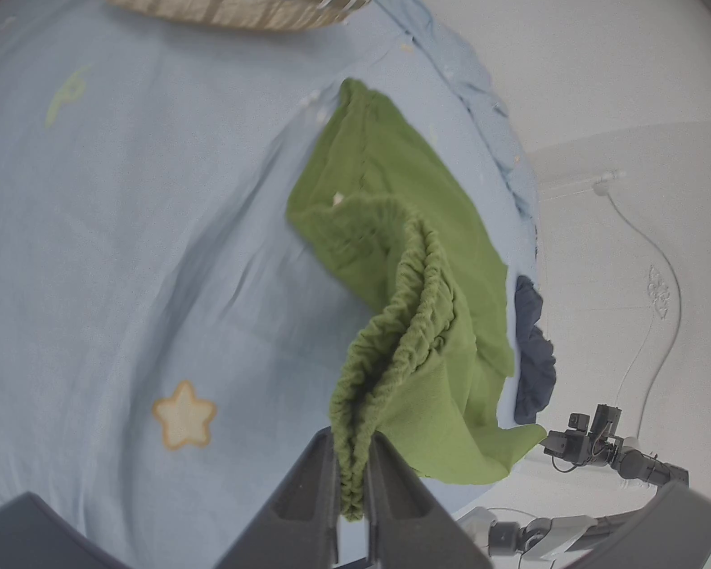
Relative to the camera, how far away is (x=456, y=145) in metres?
0.396

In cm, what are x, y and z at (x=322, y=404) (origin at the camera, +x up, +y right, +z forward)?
(-8.4, -2.3, 15.0)

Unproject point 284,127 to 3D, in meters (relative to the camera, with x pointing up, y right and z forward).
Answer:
(0.117, -0.051, 0.152)

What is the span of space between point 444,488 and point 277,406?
314 millimetres

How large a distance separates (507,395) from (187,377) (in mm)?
638

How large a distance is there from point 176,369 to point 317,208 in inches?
4.88

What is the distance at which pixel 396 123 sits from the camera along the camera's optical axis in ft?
0.747

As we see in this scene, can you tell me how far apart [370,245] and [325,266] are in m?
0.036

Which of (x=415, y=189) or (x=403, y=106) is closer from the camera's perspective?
(x=415, y=189)

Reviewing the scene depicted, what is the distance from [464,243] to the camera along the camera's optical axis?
0.290 meters

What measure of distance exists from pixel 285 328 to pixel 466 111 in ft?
2.325

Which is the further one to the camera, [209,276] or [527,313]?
[527,313]

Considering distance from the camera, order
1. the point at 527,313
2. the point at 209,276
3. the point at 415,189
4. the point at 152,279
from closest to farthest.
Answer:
the point at 152,279
the point at 209,276
the point at 415,189
the point at 527,313

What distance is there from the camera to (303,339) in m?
0.147

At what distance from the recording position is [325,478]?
0.054 metres

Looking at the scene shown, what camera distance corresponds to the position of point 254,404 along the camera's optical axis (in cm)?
11.9

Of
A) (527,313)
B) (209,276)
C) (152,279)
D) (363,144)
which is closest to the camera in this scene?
(152,279)

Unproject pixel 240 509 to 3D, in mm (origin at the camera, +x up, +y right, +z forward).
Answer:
(-139, -72, 96)

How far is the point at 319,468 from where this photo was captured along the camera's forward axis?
0.058 metres

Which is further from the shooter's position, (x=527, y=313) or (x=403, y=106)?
(x=527, y=313)

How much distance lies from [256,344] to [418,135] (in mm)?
291

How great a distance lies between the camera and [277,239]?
0.471ft

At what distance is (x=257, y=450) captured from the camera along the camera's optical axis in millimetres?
113
